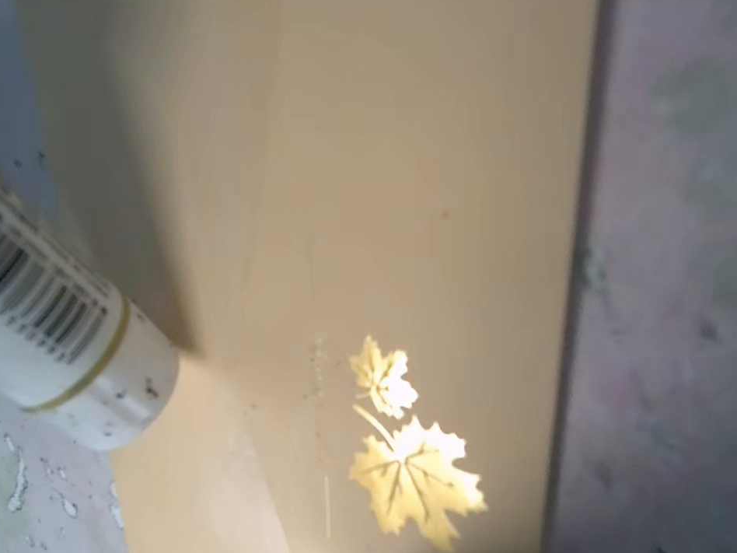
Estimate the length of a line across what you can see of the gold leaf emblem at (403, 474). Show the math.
Real size: about 2.2 cm
Opposite edges: (354, 458), (483, 502)
Size in pixels = sqrt((483 - 354)^2 + (502 - 458)^2) = 136 px
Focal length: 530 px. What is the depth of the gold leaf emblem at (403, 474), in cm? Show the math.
Distance from the camera = focal length * real size / size in pixels = 530 * 2.2 / 136 = 8.6 cm
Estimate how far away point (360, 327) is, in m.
0.08
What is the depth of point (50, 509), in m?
0.17
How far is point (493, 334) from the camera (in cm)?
6.8
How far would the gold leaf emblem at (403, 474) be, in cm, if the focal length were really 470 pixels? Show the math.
Distance from the camera = focal length * real size / size in pixels = 470 * 2.2 / 136 = 7.6 cm
